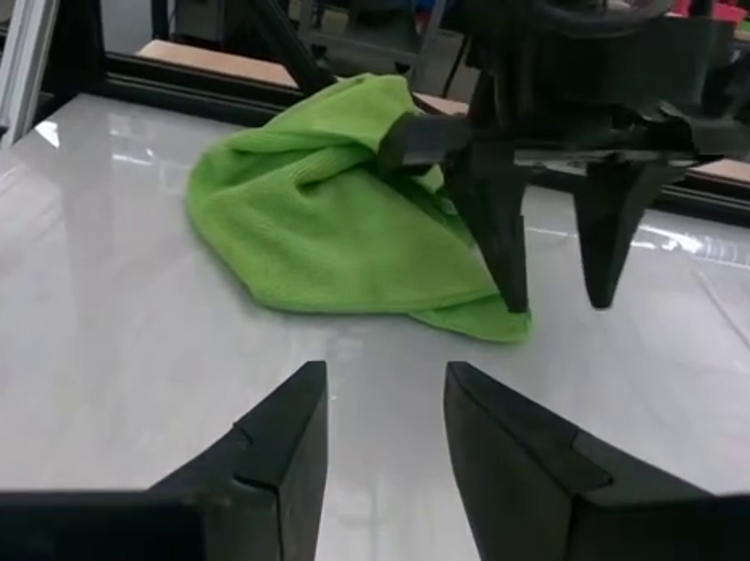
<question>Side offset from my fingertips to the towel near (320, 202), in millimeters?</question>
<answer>From here, 22 millimeters left.</answer>
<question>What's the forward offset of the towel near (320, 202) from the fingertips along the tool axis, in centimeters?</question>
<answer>20.6 centimeters forward.</answer>
